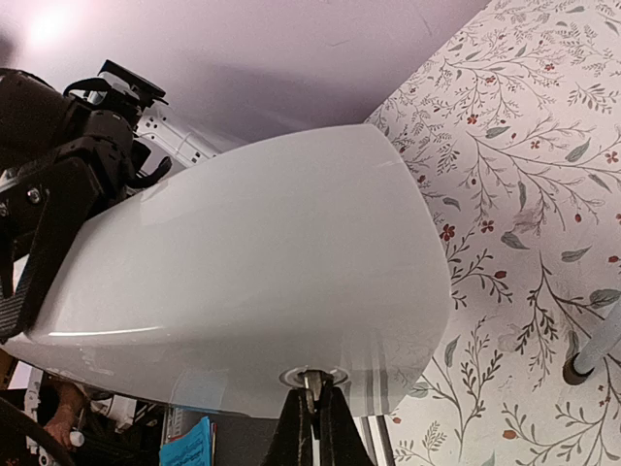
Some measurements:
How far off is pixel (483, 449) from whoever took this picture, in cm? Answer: 18.2 cm
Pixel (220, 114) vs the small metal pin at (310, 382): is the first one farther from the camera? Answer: yes
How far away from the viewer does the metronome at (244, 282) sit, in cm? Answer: 7.5 cm
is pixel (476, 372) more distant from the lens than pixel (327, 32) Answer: no
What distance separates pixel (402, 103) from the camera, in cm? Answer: 52.3 cm
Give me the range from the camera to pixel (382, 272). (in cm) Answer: 7.2 cm
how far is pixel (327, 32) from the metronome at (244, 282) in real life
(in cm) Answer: 62.1 cm
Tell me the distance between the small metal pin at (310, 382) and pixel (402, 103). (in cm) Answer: 53.3 cm
